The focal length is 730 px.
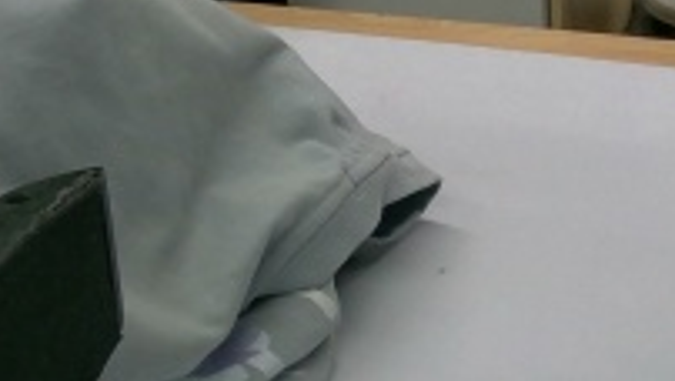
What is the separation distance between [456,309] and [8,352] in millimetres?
233

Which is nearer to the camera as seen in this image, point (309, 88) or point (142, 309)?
point (142, 309)

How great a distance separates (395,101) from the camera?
1.510 feet

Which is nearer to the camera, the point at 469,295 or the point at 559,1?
the point at 469,295

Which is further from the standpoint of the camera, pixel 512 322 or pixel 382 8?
pixel 382 8

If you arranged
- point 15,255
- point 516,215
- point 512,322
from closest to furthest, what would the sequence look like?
point 15,255, point 512,322, point 516,215

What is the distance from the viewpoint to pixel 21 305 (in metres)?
0.08

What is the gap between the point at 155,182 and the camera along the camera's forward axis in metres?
0.25

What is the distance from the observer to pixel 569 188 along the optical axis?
34.7 centimetres

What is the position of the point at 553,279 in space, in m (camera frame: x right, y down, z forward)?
(0.089, 0.036, 0.294)

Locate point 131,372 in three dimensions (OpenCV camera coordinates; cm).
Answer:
(-6.0, 5.4, 22.4)

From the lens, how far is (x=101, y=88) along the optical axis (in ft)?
0.78

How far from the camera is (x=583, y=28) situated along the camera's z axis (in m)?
1.77

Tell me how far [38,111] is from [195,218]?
0.06m

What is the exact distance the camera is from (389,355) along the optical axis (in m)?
0.28

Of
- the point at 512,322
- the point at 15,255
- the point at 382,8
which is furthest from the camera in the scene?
the point at 382,8

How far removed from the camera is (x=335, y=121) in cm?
29.0

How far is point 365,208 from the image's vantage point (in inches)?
10.92

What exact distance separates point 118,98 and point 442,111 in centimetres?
24.0

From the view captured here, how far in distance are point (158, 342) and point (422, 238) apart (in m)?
0.14

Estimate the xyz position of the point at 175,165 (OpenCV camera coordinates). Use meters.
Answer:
(-0.054, -0.009, 0.253)

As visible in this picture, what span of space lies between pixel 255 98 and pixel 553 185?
16.0 cm

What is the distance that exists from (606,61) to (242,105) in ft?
1.09
